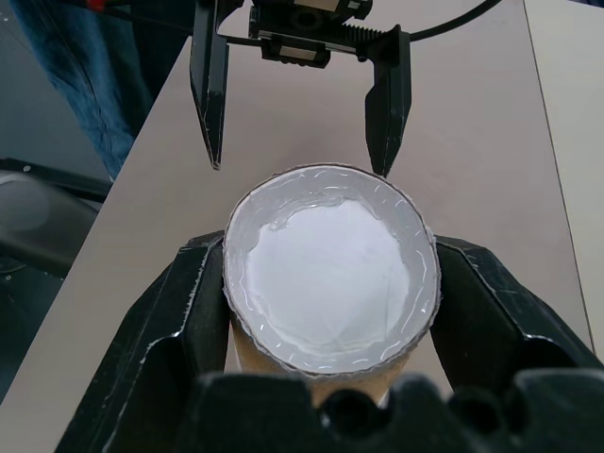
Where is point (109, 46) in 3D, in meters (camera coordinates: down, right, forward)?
(-0.304, -0.321, 0.629)

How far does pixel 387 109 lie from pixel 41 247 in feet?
1.341

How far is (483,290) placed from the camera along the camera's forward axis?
0.071 meters

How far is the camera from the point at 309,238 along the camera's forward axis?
3.67 inches

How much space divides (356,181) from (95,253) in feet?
0.802

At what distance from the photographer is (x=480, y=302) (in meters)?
0.072

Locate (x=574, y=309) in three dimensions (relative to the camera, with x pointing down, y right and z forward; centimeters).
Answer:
(6.8, 22.5, 30.0)

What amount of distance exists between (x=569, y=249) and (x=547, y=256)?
25 millimetres

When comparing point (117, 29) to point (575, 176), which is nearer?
point (575, 176)

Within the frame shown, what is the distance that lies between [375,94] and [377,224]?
0.380ft

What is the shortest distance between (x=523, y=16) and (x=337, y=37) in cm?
45.1

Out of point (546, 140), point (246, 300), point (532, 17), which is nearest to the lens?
point (246, 300)

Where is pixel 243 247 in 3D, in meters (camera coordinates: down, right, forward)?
(0.005, -0.013, 0.089)

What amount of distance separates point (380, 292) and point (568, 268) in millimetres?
318

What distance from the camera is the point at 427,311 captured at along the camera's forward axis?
0.262 feet

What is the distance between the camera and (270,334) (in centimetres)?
7.9

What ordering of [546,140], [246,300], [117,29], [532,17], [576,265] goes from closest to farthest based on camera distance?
[246,300] < [576,265] < [546,140] < [532,17] < [117,29]

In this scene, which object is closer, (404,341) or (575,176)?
(404,341)

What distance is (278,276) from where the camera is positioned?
0.087m

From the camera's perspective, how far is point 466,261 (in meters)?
0.080

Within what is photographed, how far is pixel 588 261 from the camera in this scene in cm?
32.3

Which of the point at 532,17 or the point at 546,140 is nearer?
the point at 546,140

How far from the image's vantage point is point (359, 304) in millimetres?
84
